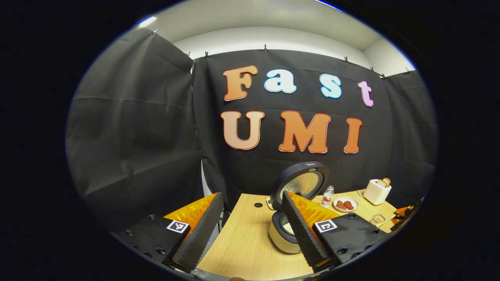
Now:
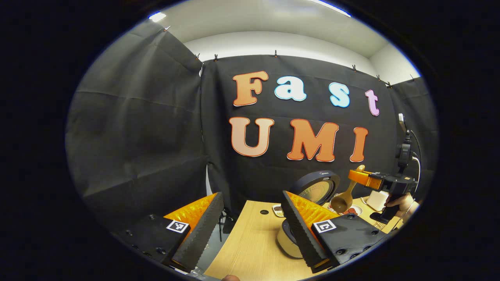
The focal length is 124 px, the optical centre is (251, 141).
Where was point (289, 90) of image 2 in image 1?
[279, 83]
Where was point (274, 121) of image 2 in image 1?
[265, 114]
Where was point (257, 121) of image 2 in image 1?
[247, 114]
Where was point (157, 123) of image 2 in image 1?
[150, 121]
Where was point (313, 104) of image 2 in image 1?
[304, 95]
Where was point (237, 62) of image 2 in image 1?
[227, 58]
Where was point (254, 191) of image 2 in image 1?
[248, 184]
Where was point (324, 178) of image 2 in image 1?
[311, 169]
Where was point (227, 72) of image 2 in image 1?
[218, 68]
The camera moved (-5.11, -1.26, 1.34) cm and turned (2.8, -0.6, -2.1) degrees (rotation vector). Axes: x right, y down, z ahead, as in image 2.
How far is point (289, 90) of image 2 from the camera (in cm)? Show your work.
Match in image 1: (279, 83)
Lens distortion: too large to triangulate
Estimated depth ≈ 81.2 cm
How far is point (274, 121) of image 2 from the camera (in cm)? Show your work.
Match in image 1: (265, 114)
Lens distortion: small
Corrected for the turn = (265, 114) rotated by (-2.8, 0.6, 2.1) degrees = (267, 121)
Parallax in x = 267 - 274 = -7 px, too small to triangulate
Estimated depth ≈ 83.9 cm
